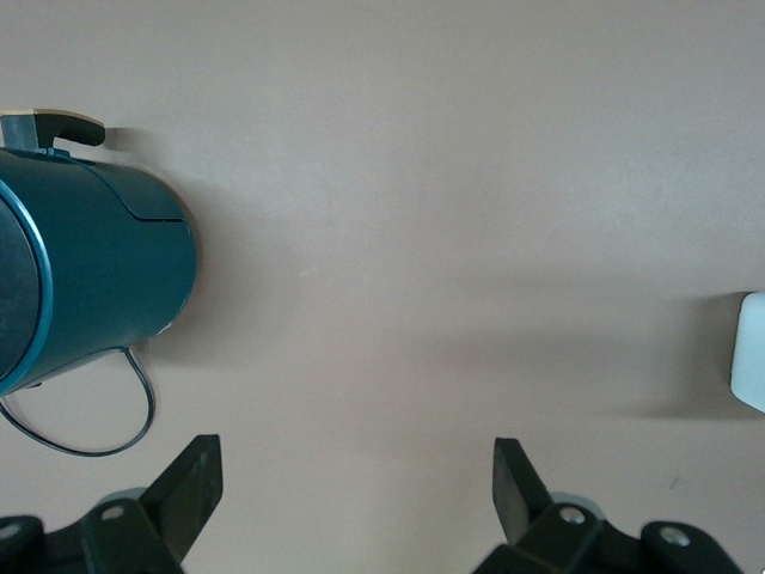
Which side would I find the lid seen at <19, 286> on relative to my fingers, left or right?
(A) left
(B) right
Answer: (A)
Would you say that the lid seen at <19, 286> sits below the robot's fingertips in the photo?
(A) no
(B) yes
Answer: (A)
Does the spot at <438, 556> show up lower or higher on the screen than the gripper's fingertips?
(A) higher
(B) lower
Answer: (B)
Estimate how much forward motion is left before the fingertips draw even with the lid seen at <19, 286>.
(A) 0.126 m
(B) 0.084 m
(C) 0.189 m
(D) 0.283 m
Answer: (C)
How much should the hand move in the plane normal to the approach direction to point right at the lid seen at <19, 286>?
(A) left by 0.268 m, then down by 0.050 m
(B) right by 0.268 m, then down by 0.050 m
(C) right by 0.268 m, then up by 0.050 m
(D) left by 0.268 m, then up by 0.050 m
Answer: (D)
